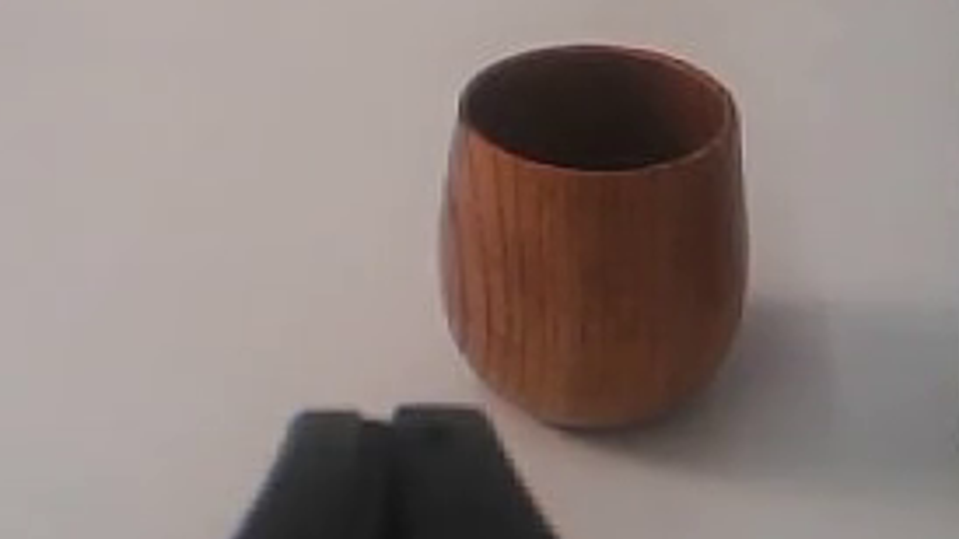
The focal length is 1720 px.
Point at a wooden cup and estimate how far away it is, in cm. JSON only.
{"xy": [593, 211], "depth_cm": 39.3}
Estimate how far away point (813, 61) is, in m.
0.591
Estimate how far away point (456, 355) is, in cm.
44.9
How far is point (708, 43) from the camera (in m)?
0.603
